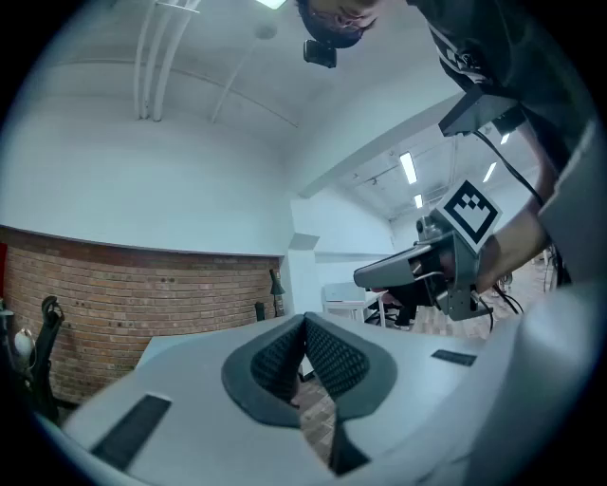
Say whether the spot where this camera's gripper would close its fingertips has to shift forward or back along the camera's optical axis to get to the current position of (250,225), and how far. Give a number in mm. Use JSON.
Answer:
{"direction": "forward", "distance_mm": 1209}

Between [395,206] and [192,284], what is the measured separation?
5.263 metres

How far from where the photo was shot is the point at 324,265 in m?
2.167

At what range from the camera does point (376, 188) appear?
3.159 meters

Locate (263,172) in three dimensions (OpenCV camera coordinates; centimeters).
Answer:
(-47.9, -80.9, 156.2)

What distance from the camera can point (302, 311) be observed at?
1418 mm

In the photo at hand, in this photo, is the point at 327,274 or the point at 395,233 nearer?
the point at 327,274

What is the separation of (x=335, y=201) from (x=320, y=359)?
2634mm

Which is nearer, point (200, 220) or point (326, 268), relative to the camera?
point (200, 220)

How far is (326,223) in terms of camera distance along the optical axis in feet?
7.088

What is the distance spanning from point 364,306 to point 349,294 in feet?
0.774

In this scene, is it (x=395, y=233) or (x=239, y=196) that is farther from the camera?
(x=395, y=233)

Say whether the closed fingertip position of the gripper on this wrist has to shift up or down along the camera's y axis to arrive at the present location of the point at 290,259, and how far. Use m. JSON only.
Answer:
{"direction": "down", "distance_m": 0.143}

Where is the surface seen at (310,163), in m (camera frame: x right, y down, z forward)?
(0.072, -0.829, 1.429)

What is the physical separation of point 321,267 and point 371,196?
8.487ft

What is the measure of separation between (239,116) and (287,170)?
0.909 m

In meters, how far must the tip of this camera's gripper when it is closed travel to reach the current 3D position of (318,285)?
1.645

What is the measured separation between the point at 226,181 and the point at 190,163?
0.375m

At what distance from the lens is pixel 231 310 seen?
3.700 feet

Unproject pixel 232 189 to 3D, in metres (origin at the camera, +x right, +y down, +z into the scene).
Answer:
(-0.683, -0.497, 1.256)

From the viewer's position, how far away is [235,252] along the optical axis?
1167 millimetres

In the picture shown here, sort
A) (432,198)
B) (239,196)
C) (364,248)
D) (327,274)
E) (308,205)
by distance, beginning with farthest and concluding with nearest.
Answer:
(432,198) → (364,248) → (327,274) → (308,205) → (239,196)

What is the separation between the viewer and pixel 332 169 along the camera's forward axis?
1.244m

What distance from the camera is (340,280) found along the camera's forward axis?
2361mm

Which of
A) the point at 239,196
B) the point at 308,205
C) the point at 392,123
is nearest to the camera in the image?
the point at 392,123

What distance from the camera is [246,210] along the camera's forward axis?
51.83 inches

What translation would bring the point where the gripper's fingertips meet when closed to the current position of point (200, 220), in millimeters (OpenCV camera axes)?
(-837, -217, 894)
